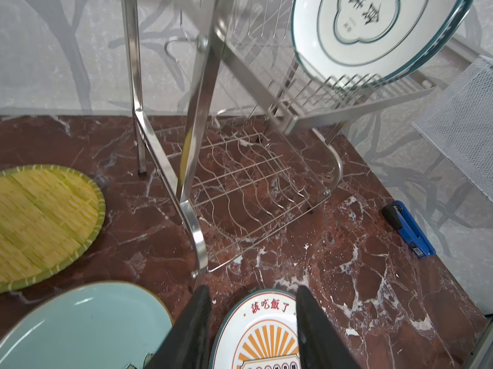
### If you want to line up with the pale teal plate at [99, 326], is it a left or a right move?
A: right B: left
B

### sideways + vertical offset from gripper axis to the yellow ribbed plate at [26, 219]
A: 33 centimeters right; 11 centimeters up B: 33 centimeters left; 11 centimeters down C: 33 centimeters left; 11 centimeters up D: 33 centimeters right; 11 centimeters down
B

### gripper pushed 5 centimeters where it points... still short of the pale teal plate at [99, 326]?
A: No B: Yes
B

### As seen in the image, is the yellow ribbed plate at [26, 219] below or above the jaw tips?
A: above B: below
A

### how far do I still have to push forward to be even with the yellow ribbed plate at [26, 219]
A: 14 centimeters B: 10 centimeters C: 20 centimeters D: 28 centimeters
C

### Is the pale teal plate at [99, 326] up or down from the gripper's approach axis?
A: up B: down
B

